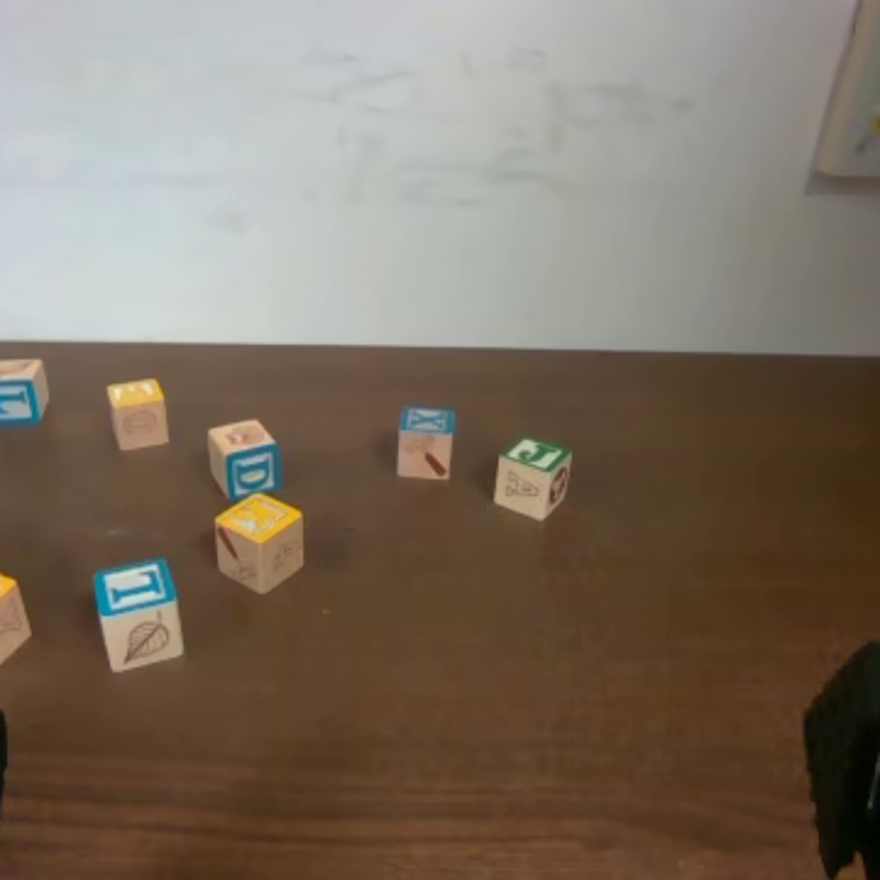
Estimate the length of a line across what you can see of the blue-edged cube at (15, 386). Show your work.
Real size ≈ 4.1 cm
Endpoints: (15, 360), (15, 424)
Size in pixels = 424 - 360 = 64 px
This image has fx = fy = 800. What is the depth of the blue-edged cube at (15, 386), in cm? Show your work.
Distance from the camera = focal length * real size / size in pixels = 800 * 4.1 / 64 = 51.2 cm
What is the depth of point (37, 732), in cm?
29.7
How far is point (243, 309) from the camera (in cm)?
61.4
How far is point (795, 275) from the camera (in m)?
0.602
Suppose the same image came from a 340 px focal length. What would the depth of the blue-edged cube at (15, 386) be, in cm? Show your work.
Distance from the camera = focal length * real size / size in pixels = 340 * 4.1 / 64 = 21.8 cm
